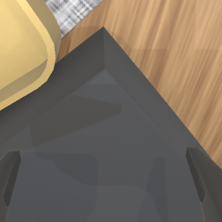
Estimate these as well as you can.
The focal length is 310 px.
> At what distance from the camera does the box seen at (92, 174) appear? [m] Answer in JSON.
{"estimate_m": 0.160}
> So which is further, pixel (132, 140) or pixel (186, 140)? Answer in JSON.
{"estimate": "pixel (186, 140)"}
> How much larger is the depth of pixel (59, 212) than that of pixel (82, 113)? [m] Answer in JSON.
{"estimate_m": 0.038}
